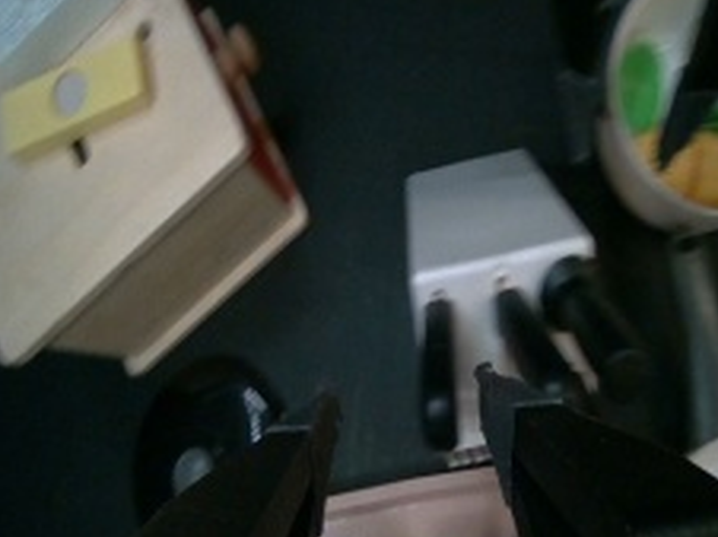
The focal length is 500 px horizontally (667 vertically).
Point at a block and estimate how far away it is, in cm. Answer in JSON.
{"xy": [58, 106], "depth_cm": 21.7}
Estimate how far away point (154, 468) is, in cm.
33.8
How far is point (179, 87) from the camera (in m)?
0.220
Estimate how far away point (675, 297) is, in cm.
30.1
